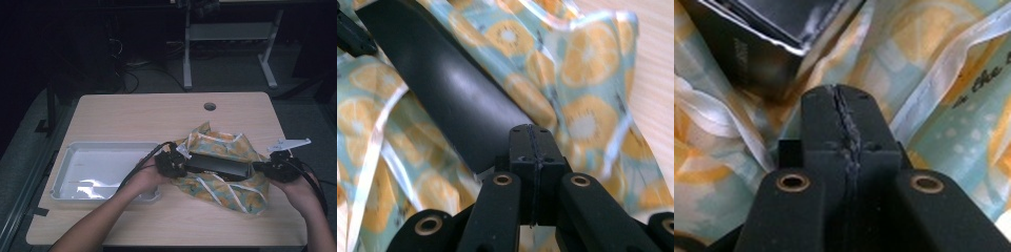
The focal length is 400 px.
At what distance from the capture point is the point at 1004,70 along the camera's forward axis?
10.4cm

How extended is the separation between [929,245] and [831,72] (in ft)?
0.27

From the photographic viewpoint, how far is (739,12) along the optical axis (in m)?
0.09

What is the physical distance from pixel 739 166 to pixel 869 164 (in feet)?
0.16

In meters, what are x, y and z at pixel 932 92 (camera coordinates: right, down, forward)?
(0.024, -0.009, 0.110)

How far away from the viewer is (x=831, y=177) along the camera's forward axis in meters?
0.08

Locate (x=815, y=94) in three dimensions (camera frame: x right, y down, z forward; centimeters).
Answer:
(-0.8, -0.9, 10.8)

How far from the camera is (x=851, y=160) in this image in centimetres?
8.1

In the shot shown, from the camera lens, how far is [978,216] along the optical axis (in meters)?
0.07

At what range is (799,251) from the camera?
2.27 inches

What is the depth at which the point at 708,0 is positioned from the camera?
0.311 feet

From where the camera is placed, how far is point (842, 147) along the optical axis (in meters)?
0.08

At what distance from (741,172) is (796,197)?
5.2 cm

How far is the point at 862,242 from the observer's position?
0.282ft

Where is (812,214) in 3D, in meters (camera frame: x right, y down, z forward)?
(-0.005, 0.014, 0.065)

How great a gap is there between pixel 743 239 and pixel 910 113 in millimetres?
67

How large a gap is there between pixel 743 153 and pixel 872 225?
0.156ft
